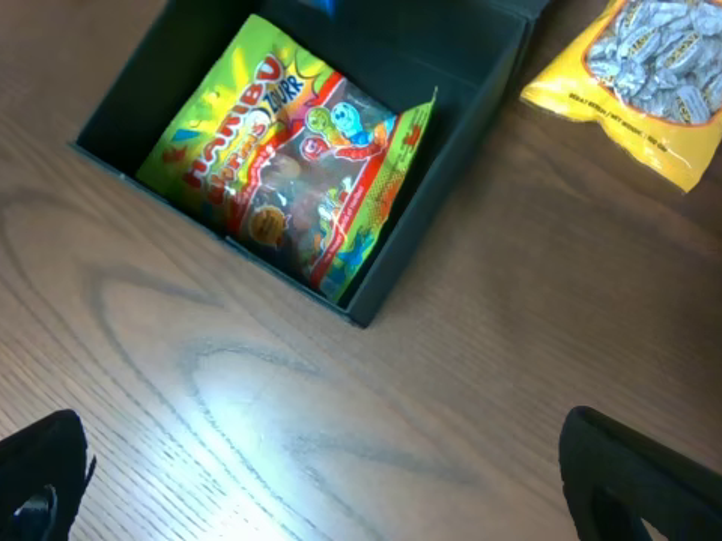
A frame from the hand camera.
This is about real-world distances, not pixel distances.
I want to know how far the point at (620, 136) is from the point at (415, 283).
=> Approximately 14.9 cm
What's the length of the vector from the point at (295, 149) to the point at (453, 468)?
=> Approximately 22.3 cm
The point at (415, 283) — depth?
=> Approximately 31.7 cm
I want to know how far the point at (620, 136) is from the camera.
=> Approximately 30.3 cm
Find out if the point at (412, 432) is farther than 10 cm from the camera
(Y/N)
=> Y
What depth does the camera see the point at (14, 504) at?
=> Approximately 7.2 cm
